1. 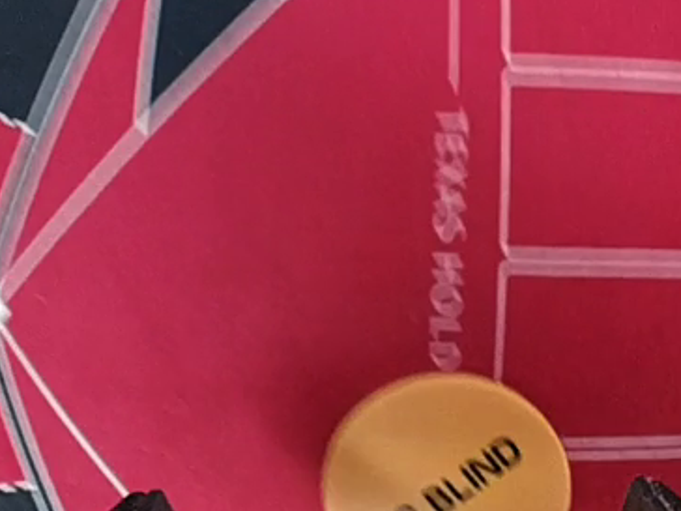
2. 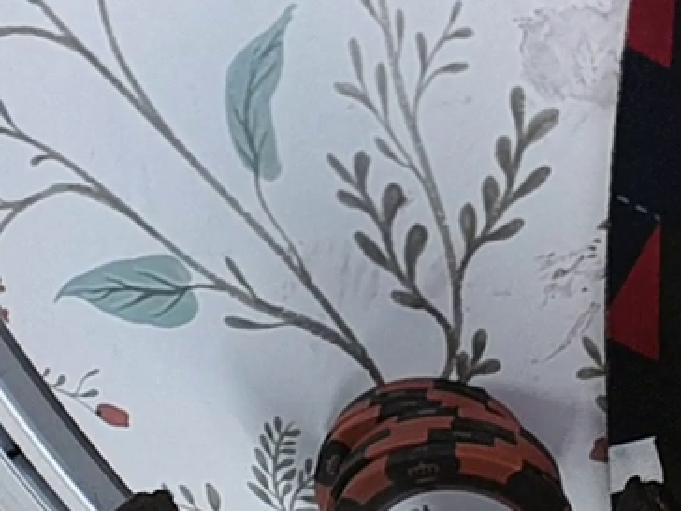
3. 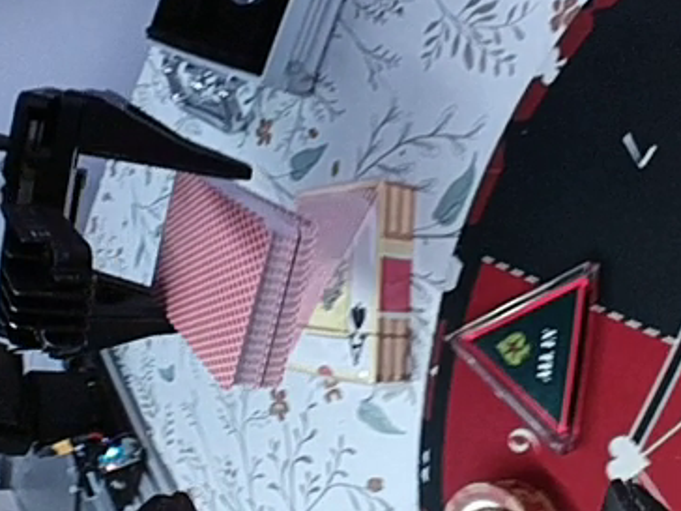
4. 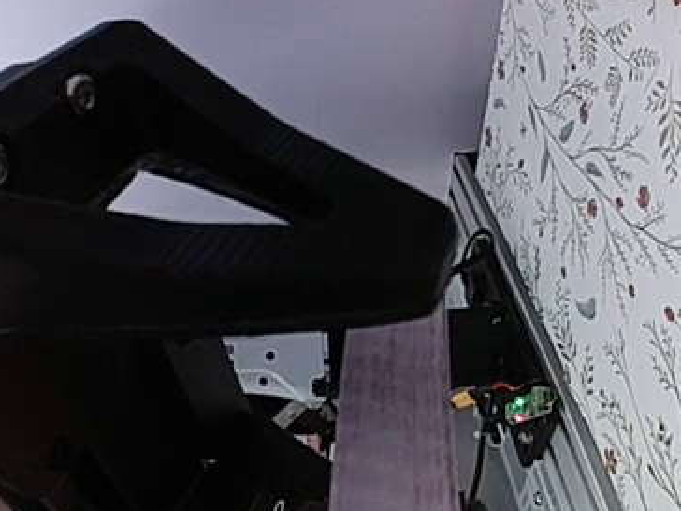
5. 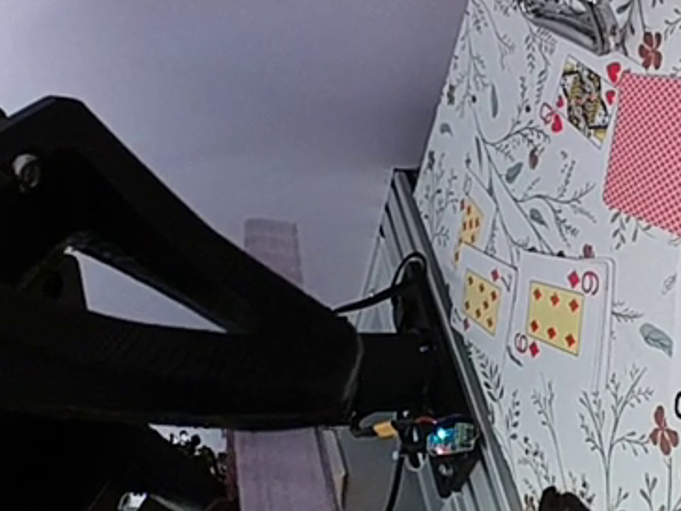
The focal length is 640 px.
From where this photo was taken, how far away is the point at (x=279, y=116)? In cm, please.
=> 59 cm
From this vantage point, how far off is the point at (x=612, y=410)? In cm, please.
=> 27 cm
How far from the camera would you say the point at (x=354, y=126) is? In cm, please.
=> 61 cm
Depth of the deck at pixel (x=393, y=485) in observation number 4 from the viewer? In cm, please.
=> 7 cm
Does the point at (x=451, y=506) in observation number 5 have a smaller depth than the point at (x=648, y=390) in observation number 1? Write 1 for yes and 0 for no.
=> 0
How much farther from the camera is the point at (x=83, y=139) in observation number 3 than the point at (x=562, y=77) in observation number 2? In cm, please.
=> 13 cm
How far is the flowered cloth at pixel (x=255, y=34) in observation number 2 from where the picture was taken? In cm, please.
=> 10 cm
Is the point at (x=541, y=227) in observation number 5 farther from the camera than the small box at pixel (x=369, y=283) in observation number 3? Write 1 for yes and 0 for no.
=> 1
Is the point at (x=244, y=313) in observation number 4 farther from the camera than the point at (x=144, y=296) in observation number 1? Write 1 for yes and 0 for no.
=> 0
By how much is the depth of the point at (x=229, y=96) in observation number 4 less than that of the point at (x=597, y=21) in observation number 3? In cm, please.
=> 13 cm
